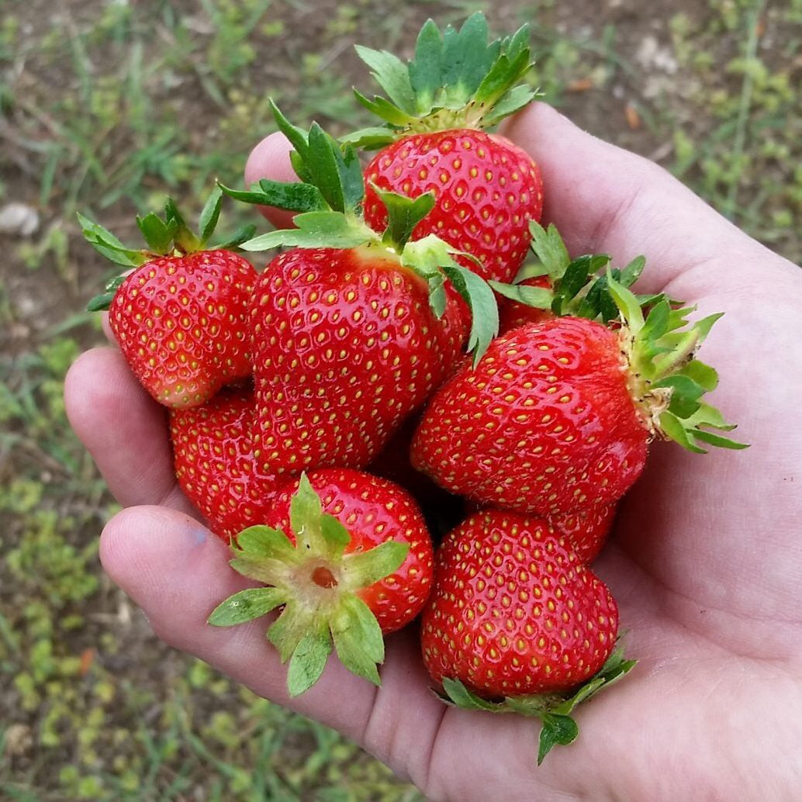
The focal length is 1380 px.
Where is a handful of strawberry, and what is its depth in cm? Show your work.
Position in the image: (418, 396)
Edge pixels: (361, 48), (541, 755)
Span in pixels = sqrt((541 - 361)^2 + (755 - 48)^2) = 730 px
Actual span: about 12.5 cm
Depth = focal length * actual span / span in pixels = 1380 * 12.5 / 730 = 23.6 cm
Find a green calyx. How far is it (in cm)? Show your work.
Position in the image: (350, 230)
Edge pixels: (274, 112), (497, 314)
Span in pixels = sqrt((497 - 274)^2 + (314 - 112)^2) = 301 px
Actual span: about 4.8 cm
Depth = focal length * actual span / span in pixels = 1380 * 4.8 / 301 = 22.0 cm
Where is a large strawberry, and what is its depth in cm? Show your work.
Position in the image: (351, 315)
Edge pixels: (345, 466), (351, 148)
Span in pixels = sqrt((351 - 345)^2 + (466 - 148)^2) = 318 px
Actual span: about 5.2 cm
Depth = focal length * actual span / span in pixels = 1380 * 5.2 / 318 = 22.6 cm
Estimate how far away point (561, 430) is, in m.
0.227
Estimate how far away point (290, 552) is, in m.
0.222
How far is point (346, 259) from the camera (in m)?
0.226
